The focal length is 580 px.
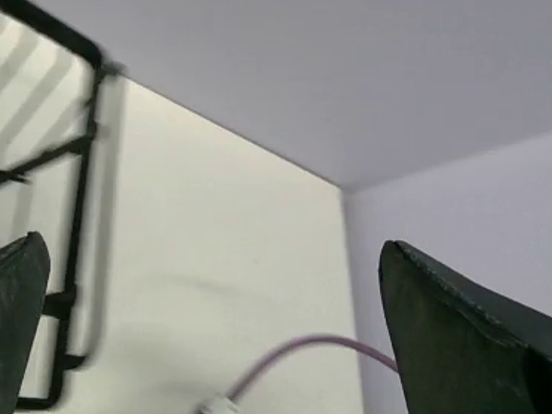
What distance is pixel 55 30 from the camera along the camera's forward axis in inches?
12.43

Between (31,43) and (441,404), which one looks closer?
(441,404)

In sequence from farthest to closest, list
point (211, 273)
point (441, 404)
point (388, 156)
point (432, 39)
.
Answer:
point (388, 156) > point (211, 273) > point (432, 39) > point (441, 404)

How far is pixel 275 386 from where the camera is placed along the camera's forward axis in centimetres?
79.5

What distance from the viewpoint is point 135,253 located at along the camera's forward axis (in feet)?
2.127

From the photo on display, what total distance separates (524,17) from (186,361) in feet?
1.783

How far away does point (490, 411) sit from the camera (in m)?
0.089

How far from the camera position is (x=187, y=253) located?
0.718 m

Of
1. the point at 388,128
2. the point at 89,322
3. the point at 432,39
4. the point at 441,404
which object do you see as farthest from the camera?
the point at 388,128

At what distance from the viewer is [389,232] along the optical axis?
106.1 centimetres

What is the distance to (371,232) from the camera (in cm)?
108.0

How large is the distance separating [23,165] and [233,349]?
0.459m

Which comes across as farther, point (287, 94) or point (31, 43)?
point (287, 94)

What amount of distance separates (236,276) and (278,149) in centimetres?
23.7

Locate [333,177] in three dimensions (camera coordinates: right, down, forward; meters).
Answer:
(0.101, -0.054, 1.048)

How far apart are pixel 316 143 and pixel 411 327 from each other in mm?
798

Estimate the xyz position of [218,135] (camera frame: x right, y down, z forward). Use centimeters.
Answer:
(-8.3, -10.2, 83.0)

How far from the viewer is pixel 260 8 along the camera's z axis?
23.69 inches

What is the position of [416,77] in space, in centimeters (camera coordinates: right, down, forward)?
(18.0, -16.6, 75.4)

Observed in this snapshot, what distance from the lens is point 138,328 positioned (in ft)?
2.049

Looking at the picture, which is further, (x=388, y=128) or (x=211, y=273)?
(x=388, y=128)

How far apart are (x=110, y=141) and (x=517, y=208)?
64.5 centimetres

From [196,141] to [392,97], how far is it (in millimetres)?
273
